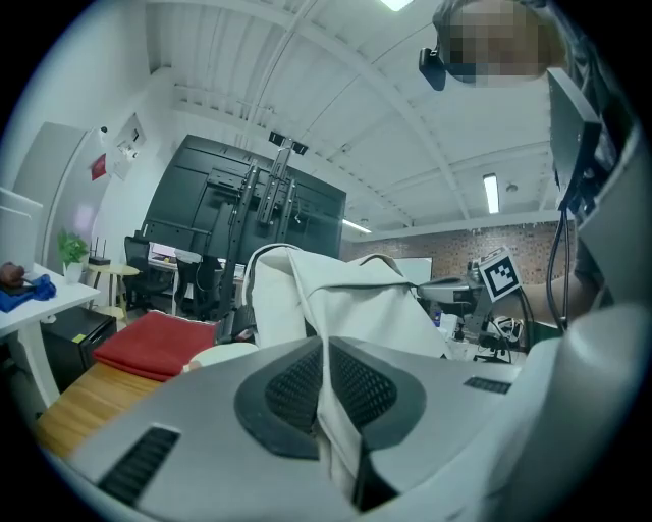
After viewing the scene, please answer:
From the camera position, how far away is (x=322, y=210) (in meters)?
1.044

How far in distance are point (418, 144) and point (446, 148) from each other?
0.444m

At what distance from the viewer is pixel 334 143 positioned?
2.052 metres

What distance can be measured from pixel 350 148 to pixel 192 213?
2.366 meters

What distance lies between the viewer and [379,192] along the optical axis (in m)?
3.214

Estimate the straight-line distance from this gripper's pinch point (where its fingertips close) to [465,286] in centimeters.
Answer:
26.9

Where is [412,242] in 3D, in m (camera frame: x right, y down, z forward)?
(2.519, -0.480, 4.159)

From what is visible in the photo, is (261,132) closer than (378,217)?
Yes

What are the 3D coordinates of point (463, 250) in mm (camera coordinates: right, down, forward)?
(3332, -200, 3023)

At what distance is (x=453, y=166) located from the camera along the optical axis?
6.198ft

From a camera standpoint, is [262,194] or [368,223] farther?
[368,223]

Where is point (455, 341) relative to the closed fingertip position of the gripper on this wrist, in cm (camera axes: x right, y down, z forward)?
(41.3, 21.5, 26.6)

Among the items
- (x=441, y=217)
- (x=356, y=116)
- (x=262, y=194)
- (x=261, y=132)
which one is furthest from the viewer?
(x=441, y=217)

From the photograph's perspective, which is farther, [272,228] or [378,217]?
[378,217]

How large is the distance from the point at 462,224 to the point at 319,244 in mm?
4178

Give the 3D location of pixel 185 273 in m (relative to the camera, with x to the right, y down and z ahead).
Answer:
(-1.475, 0.161, 1.292)

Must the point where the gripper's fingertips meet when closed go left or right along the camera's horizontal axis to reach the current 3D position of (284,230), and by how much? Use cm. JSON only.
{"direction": "left", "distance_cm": 21.7}

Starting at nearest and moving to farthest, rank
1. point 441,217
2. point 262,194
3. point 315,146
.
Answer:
point 262,194 → point 315,146 → point 441,217

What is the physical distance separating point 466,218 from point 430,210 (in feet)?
3.098

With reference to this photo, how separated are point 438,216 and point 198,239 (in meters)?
4.912

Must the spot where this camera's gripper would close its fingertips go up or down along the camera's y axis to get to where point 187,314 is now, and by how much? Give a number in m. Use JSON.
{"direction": "down", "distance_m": 0.544}

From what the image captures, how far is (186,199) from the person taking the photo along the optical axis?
2.058ft

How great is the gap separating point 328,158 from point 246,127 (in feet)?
4.646

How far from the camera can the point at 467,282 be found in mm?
231

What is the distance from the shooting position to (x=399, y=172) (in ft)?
8.031

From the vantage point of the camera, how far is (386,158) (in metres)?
2.179

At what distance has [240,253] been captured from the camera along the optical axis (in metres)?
0.732
